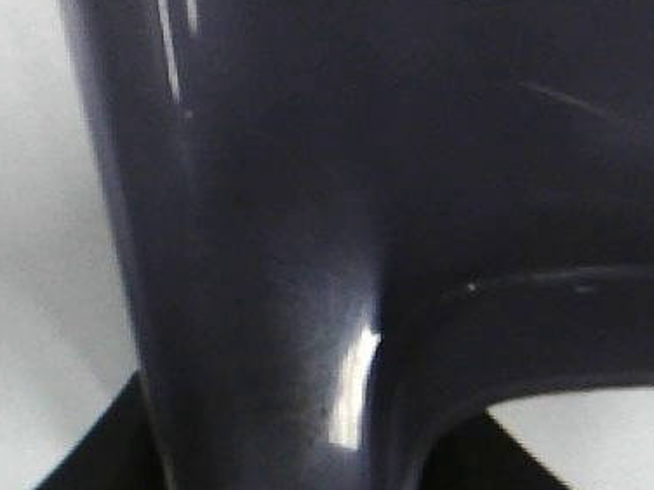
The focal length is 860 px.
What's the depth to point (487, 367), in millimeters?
124 millimeters
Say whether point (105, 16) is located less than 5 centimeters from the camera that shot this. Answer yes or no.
no
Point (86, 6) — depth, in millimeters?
108 millimeters
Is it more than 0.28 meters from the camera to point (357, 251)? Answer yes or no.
no
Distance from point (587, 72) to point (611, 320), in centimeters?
3.6 centimeters
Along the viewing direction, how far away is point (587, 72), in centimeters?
11.3 centimeters
